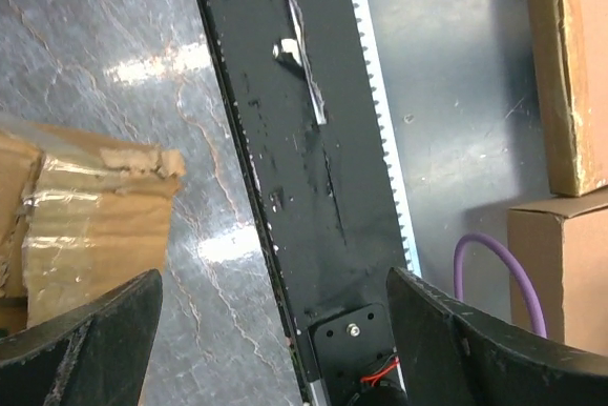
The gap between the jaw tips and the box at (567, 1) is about 0.381 m.
